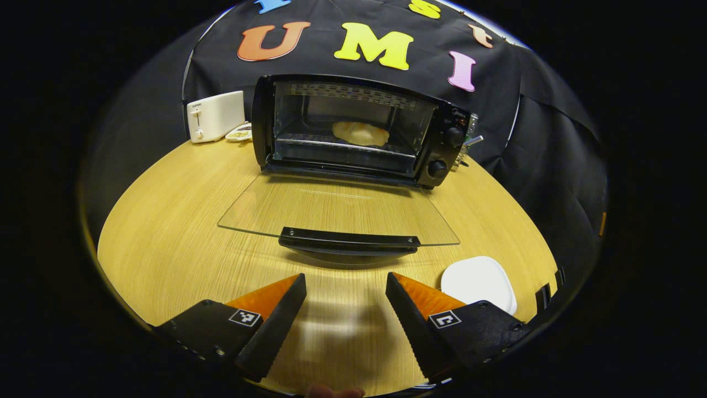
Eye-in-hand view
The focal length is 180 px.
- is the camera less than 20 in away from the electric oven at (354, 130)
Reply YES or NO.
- YES
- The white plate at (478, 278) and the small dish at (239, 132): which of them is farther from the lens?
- the small dish
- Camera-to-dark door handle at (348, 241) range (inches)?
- 5.8 in
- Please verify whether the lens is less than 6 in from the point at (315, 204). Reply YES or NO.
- NO
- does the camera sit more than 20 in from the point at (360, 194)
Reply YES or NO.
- NO
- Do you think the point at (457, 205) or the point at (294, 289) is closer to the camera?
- the point at (294, 289)
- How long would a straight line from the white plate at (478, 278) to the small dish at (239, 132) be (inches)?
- 24.2 in
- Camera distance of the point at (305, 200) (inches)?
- 9.6 in
